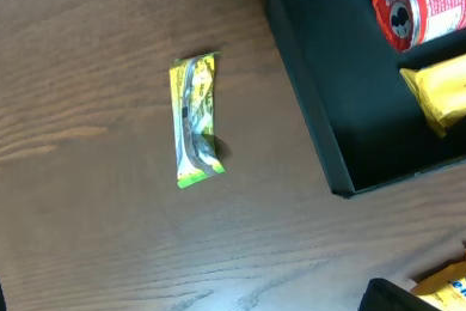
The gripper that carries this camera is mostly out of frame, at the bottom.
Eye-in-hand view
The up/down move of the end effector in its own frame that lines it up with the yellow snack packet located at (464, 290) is 15.0 cm down.
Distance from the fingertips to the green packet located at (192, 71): 28.0 cm.
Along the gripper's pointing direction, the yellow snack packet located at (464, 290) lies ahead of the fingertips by 15.2 cm.
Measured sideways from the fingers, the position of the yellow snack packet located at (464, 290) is 22.1 cm right.
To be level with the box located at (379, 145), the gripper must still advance 23.8 cm.
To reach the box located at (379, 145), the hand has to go right.
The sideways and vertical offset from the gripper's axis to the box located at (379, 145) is 17.5 cm right and 6.5 cm down.
